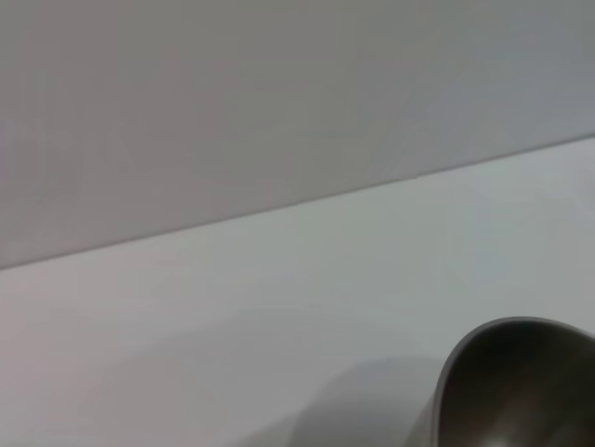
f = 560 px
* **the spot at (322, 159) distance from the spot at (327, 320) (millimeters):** 122
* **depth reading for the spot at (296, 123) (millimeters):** 373
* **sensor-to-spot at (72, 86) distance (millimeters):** 280
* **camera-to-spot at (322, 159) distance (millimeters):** 413
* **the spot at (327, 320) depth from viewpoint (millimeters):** 358
